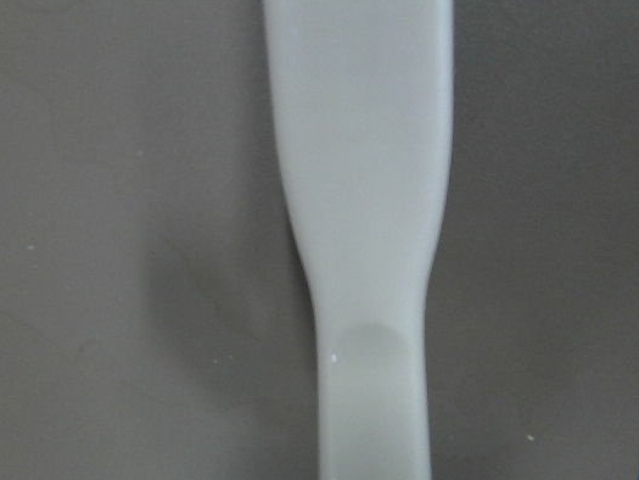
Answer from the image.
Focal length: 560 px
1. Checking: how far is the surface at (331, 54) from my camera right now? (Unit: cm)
12.6 cm, roughly.
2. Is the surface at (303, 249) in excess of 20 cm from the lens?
no
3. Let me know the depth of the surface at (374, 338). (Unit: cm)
Its depth is about 14.0 cm.
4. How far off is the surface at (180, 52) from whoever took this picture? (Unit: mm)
Roughly 169 mm.
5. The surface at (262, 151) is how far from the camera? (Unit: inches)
Close to 6.8 in.
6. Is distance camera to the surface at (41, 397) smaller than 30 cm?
yes
